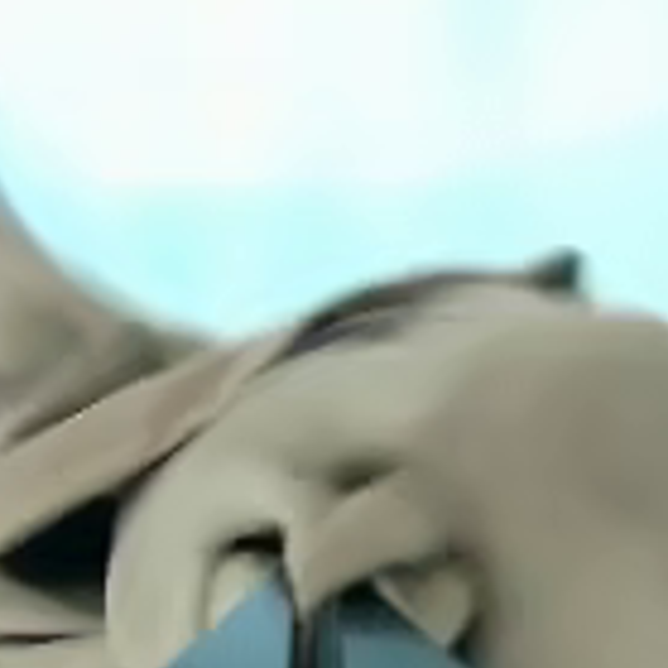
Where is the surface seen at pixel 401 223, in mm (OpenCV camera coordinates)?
(25, -41, 411)

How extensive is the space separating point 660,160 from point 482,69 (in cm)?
7.0

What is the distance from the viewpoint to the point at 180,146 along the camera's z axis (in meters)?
0.478

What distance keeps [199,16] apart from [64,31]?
0.090 m

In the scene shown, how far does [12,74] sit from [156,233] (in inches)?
4.76

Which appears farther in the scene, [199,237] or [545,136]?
[199,237]

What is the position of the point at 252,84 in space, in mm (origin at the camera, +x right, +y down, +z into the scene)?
(-33, -100, 445)

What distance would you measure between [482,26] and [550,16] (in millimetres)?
25

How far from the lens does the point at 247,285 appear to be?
46.1 cm

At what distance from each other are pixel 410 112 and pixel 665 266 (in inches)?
4.25

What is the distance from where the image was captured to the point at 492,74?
1.233 feet

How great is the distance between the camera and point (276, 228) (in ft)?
1.478

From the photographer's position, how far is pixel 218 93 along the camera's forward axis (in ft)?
1.503

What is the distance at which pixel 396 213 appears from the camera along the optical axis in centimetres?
41.2

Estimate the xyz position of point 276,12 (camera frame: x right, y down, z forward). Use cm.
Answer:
(-2.2, -12.4, 43.0)

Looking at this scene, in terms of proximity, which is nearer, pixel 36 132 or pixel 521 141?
pixel 521 141

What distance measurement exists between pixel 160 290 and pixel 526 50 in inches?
7.97

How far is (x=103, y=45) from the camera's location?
49.8 centimetres

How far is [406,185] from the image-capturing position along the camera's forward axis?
1.335 ft

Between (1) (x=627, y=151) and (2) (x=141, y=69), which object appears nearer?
(1) (x=627, y=151)

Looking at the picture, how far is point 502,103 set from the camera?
37.5 cm
